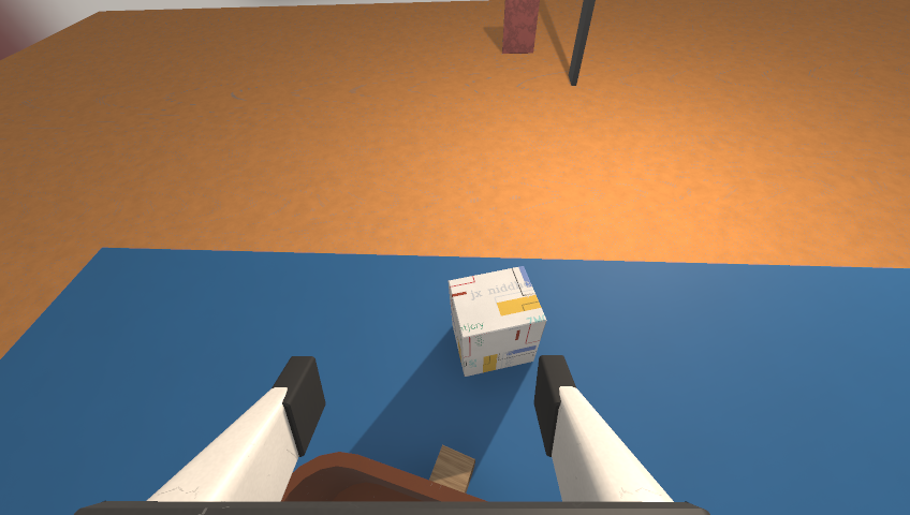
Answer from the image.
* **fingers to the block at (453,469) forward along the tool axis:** 8.8cm
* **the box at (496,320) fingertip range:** 17.5cm
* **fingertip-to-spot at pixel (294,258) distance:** 38.0cm
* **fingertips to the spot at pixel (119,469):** left 27.4cm, down 20.8cm and forward 10.8cm
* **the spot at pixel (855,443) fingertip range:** 39.4cm
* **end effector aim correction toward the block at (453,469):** right 0.6cm and down 17.5cm
